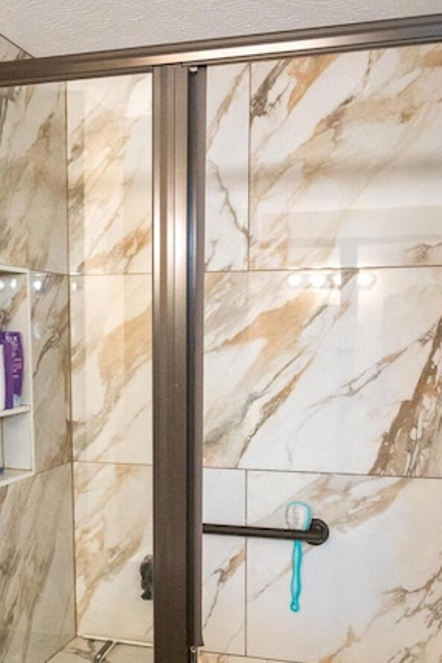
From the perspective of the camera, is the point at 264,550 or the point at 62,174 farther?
the point at 264,550

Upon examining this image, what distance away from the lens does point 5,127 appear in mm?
1539

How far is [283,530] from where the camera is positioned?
2228mm

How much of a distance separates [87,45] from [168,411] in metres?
1.37

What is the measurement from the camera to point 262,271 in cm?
229

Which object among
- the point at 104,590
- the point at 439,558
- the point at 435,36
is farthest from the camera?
the point at 439,558

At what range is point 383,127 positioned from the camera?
7.34 ft

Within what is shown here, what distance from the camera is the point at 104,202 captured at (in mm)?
1367

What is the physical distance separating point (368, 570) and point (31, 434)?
44.5 inches

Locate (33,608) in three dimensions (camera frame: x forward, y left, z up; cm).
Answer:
(151, 37, -54)

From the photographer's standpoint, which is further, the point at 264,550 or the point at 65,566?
the point at 264,550

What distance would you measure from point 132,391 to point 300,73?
133 centimetres

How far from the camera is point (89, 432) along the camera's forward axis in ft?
4.51

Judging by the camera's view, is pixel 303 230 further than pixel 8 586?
Yes

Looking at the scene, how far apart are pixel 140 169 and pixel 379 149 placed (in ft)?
3.71

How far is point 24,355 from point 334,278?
1.00 m

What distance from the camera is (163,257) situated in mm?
1209

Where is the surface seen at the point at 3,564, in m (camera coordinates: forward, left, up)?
(1.57, 0.44, -0.47)

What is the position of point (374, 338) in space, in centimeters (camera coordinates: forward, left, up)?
(221, -41, -3)

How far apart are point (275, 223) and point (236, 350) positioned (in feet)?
1.19

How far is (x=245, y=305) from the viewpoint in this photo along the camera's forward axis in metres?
2.30

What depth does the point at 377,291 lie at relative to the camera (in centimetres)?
221

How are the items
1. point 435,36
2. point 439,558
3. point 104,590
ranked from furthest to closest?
point 439,558
point 104,590
point 435,36
